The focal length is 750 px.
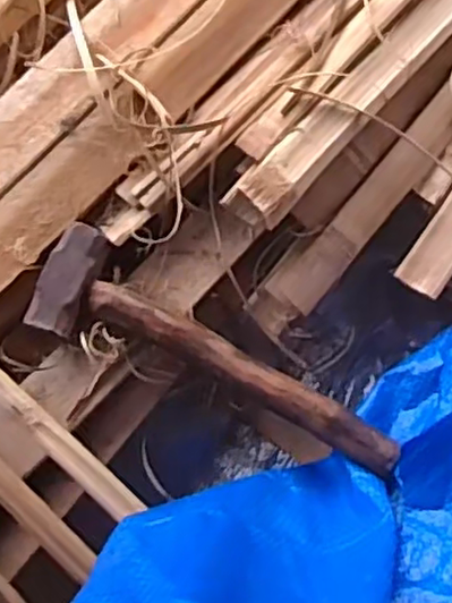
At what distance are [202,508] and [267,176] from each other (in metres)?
0.221

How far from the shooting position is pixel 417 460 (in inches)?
18.70

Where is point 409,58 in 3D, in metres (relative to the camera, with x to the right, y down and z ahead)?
(0.132, -0.175, 0.523)

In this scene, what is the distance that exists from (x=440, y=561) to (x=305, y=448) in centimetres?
19.2

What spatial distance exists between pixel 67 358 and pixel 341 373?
0.236m

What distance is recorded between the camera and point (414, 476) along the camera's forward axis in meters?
0.477

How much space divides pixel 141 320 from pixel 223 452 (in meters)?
0.174

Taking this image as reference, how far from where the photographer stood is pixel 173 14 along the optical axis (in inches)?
21.23

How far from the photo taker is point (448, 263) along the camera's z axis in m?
0.532

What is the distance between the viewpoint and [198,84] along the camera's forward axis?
54.1cm

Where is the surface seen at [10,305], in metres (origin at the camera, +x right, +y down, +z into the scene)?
(-0.155, 0.002, 0.544)

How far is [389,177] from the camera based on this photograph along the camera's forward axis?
0.541 meters

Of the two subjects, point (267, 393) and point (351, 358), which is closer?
point (267, 393)

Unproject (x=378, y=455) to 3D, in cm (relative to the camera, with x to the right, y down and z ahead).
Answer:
(10.1, 10.1, 49.9)

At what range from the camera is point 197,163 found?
0.532 meters

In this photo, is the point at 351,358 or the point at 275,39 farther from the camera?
the point at 351,358

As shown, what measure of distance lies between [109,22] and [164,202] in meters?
0.140

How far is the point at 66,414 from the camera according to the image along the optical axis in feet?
1.762

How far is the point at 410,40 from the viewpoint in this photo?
1.719 ft

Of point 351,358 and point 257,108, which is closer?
point 257,108

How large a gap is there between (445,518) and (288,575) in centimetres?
10.8
